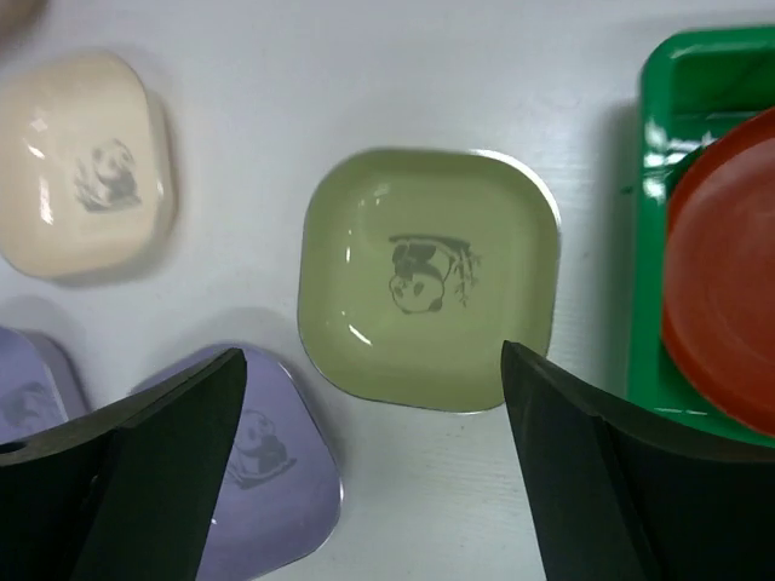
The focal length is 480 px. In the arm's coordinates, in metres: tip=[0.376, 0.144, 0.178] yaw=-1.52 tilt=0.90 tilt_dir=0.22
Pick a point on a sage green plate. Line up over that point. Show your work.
Sage green plate: at (431, 251)
Going straight down, the gripper lands at: (436, 326)
Offset right in the picture ≈ -0.002 m
Offset up in the picture ≈ 0.046 m
Picture right, in the arm's axes = (cos(yaw), sin(yaw)) = (cos(-1.52), sin(-1.52)) = (0.051, -0.999)
Picture up, in the arm's axes = (-sin(yaw), cos(yaw)) = (0.999, 0.051)
Move = offset right × picture right + offset up × picture up = -0.002 × (0.051, -0.999) + 0.046 × (0.999, 0.051) = (0.046, 0.004) m
Goal = tip + move = (0.376, 0.144) + (0.046, 0.004) = (0.422, 0.148) m
Length of the move = √(0.046² + 0.004²) = 0.046 m
Already lined up (within 0.02 m)? 0.046 ≥ 0.02, so no
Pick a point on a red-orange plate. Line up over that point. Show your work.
Red-orange plate: at (719, 253)
Going straight down, the gripper lands at: (436, 326)
Offset right in the picture ≈ 0.155 m
Offset up in the picture ≈ 0.039 m
Picture right, in the arm's axes = (cos(yaw), sin(yaw)) = (cos(-1.52), sin(-1.52)) = (0.051, -0.999)
Picture up, in the arm's axes = (-sin(yaw), cos(yaw)) = (0.999, 0.051)
Move = offset right × picture right + offset up × picture up = 0.155 × (0.051, -0.999) + 0.039 × (0.999, 0.051) = (0.047, -0.153) m
Goal = tip + move = (0.376, 0.144) + (0.047, -0.153) = (0.423, -0.009) m
Length of the move = √(0.047² + (-0.153)²) = 0.160 m
Already lined up (within 0.02 m)? 0.160 ≥ 0.02, so no
